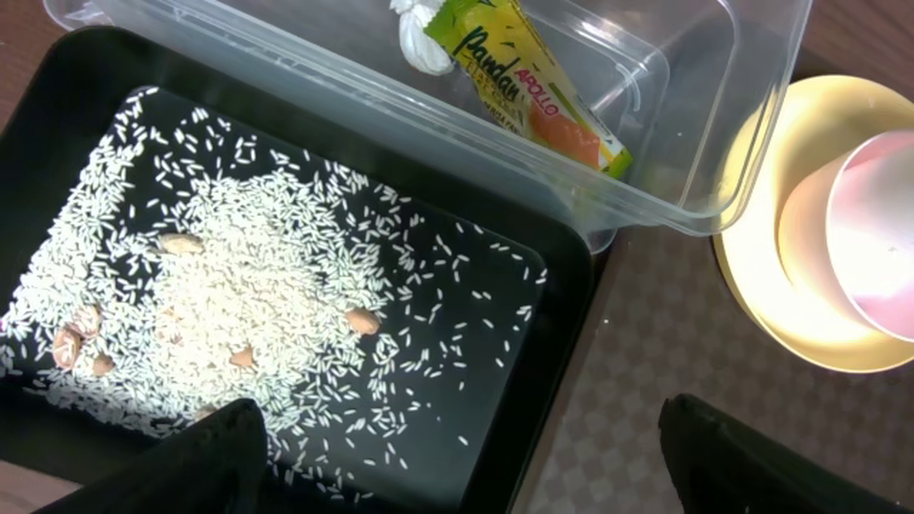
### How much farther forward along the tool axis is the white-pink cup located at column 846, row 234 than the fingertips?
19.1 cm

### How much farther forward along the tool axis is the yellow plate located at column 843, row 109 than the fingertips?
25.0 cm

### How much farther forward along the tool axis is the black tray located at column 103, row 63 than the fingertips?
16.8 cm

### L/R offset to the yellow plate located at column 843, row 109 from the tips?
right: 25.8 cm

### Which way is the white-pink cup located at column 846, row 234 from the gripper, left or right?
right

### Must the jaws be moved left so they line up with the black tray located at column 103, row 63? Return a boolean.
true

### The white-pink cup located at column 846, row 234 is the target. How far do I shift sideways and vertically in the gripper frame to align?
right: 24.0 cm, down: 4.0 cm

